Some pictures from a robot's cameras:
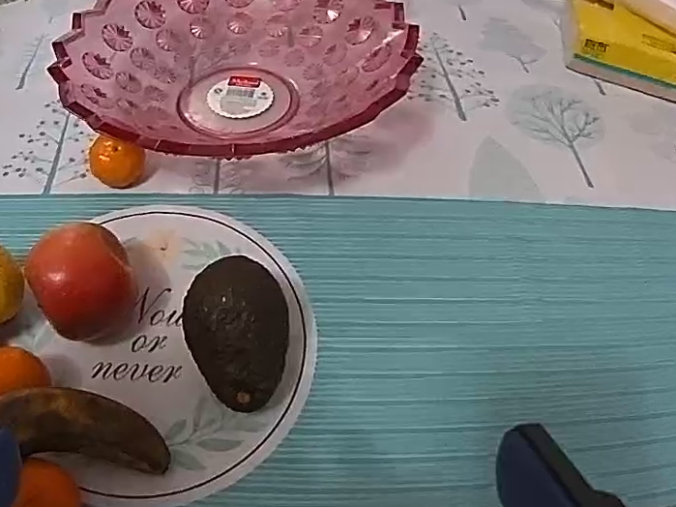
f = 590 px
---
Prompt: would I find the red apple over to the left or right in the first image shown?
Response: left

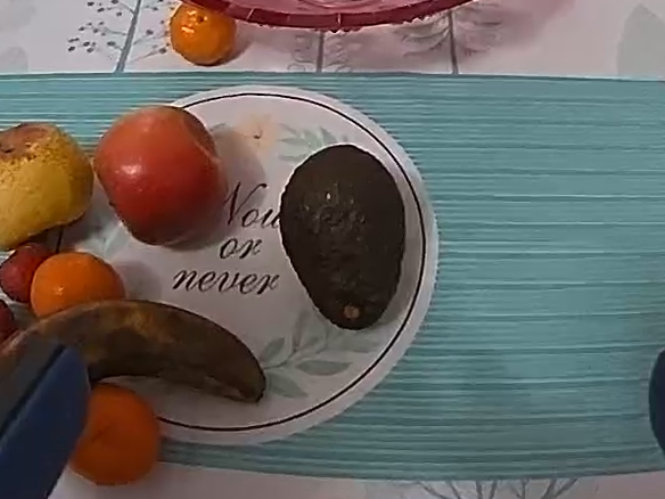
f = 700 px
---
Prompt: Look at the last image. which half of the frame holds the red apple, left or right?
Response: left

